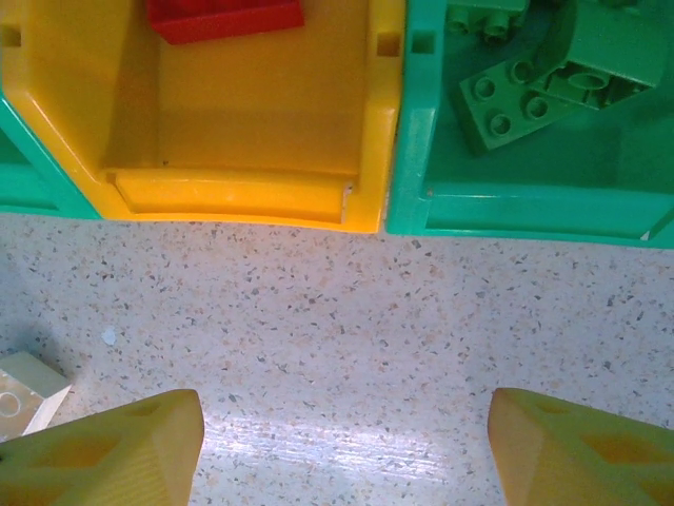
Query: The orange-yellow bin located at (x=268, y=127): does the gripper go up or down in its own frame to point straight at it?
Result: up
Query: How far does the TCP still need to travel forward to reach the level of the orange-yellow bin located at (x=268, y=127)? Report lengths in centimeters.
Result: 13.4 cm
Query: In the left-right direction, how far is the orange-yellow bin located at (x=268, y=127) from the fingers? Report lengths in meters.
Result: left by 0.035 m
